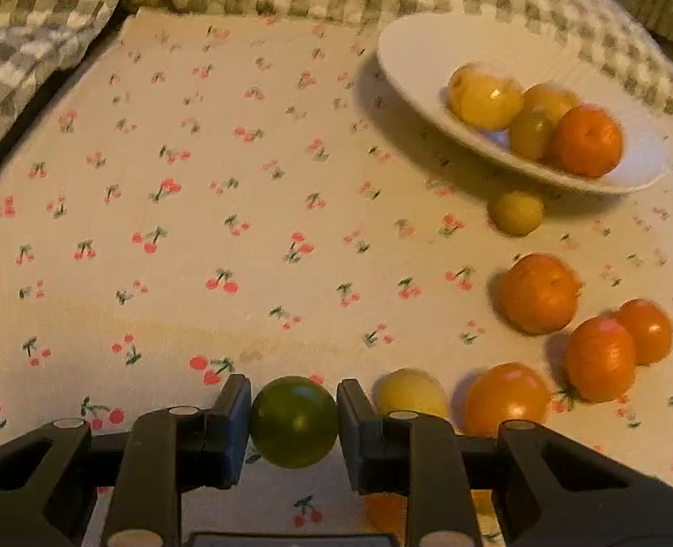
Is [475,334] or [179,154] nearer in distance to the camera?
[475,334]

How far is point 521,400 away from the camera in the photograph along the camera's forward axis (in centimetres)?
19.0

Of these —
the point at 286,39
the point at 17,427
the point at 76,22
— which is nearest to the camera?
the point at 17,427

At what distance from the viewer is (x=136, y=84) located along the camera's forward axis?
0.318 m

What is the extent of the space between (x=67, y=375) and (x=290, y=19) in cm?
33.8

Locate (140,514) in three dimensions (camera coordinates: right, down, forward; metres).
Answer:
(-0.027, 0.034, 0.065)

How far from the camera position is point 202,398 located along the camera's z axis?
19.4cm

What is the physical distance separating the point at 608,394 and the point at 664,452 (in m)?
0.051

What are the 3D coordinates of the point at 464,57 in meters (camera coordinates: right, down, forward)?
(0.100, -0.164, 0.374)

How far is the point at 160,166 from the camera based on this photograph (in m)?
0.272

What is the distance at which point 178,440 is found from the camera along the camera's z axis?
9.6 centimetres

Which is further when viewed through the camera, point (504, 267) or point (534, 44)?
point (534, 44)

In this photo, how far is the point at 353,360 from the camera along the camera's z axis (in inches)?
8.57

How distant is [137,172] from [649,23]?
2.491 metres

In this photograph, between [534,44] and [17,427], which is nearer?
[17,427]

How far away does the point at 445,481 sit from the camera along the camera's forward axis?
78mm

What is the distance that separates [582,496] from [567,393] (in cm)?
17.4

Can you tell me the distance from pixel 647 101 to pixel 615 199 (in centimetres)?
22.2

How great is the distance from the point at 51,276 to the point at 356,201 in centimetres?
15.9

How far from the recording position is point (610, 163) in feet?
0.888

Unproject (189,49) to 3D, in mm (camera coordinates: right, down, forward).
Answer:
(-105, -164, 351)

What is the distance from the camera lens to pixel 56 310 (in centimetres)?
20.3

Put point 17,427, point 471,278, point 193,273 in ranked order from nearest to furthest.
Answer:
point 17,427, point 193,273, point 471,278
